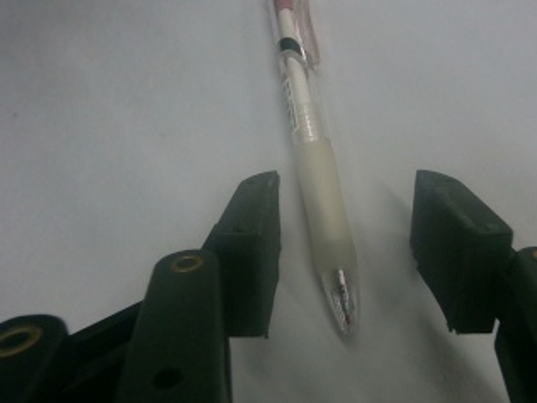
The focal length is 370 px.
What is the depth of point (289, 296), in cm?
10.1
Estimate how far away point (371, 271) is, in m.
0.104
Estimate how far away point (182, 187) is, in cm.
11.5
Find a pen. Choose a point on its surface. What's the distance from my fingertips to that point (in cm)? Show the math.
Where the fingertips would meet: pixel (349, 225), depth ≈ 11.2 cm
Pen: pixel (330, 232), depth ≈ 10.1 cm
Ahead = object depth − fingertip depth = 10.1 − 11.2 = -1.1 cm
Right of the fingertips ≈ -0.6 cm
Down from the fingertips ≈ 0.1 cm
Distance = √(ahead² + right² + down²) = √((-1.1)² + (-0.6)² + 0.1²) = 1.3 cm
